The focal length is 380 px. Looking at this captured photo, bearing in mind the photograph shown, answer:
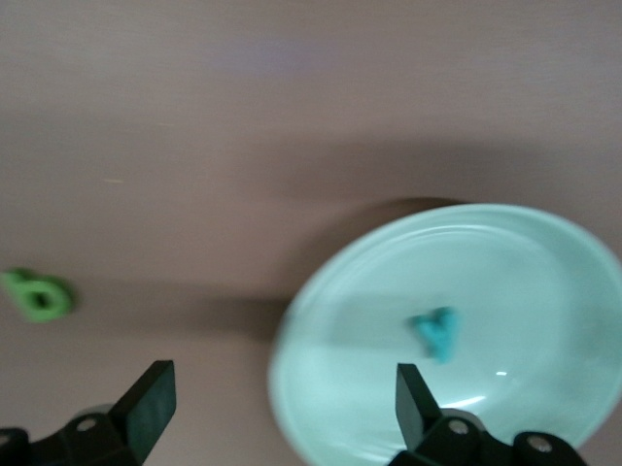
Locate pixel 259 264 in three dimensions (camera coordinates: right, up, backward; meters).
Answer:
(-0.029, -0.016, -0.206)

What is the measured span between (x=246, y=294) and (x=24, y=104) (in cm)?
14.1

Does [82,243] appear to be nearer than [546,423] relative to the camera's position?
Yes

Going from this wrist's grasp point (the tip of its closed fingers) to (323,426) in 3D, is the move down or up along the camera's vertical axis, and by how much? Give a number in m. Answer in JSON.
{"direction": "down", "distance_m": 0.059}

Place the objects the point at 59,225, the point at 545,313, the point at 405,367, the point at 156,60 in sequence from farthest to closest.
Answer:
the point at 545,313, the point at 59,225, the point at 156,60, the point at 405,367

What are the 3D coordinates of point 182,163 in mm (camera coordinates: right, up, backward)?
(-65, 35, -187)

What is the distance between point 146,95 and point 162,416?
0.458ft

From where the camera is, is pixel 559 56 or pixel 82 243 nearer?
pixel 559 56

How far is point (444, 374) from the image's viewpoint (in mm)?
232

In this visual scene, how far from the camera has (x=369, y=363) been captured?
0.23 meters

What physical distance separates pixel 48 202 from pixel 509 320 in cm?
26.2

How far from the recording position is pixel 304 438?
0.22m

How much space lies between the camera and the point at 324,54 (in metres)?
0.17

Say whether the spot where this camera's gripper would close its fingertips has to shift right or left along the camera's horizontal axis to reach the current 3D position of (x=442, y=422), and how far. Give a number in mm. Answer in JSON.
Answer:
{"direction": "right", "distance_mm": 48}

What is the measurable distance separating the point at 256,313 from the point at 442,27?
0.571 feet

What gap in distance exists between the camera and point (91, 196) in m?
0.19

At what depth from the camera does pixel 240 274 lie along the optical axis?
208 mm

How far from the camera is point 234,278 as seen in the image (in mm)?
209

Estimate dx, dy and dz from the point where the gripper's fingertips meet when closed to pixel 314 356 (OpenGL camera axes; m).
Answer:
(0.011, -0.011, -0.052)

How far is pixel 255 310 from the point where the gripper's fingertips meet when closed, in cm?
5.9

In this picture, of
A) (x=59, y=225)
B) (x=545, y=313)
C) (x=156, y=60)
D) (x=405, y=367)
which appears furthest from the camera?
(x=545, y=313)

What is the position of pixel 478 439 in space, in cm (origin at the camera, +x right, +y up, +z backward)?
(4.4, -5.5, -10.0)

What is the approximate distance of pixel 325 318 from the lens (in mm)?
208

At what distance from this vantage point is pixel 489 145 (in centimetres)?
19.0

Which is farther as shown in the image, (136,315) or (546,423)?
(546,423)

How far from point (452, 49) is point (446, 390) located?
0.20 meters

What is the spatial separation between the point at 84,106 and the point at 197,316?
4.81 inches
